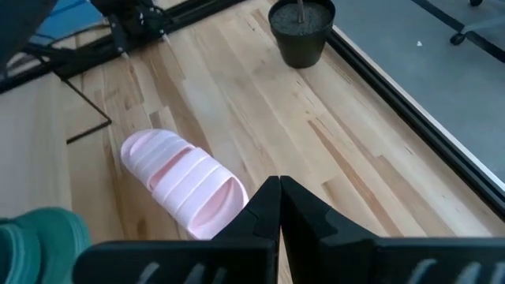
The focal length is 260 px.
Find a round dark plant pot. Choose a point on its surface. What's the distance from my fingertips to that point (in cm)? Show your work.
Where the fingertips would meet: pixel (283, 186), depth ≈ 10.9 cm
Round dark plant pot: pixel (301, 38), depth ≈ 45.7 cm
Forward = object depth − fingertip depth = 45.7 − 10.9 = 34.8 cm
Right of the fingertips ≈ 6.6 cm
Down from the fingertips ≈ -20.5 cm
Straight-line distance = √(forward² + right² + down²) = √(34.8² + 6.6² + (-20.5)²) = 40.9 cm
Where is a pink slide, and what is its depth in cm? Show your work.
Position in the image: (197, 189)
Edges: (157, 201), (206, 153)
Size in pixels = √((206 − 157)² + (201 − 153)²) = 69 px
Actual size ≈ 9.3 cm
Depth = focal length × actual size / size in pixels = 260 × 9.3 / 69 = 35.0 cm
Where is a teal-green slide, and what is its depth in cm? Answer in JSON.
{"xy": [44, 237], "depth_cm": 24.0}
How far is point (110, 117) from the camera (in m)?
0.554
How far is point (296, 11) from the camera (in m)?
0.498
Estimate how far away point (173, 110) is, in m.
0.540
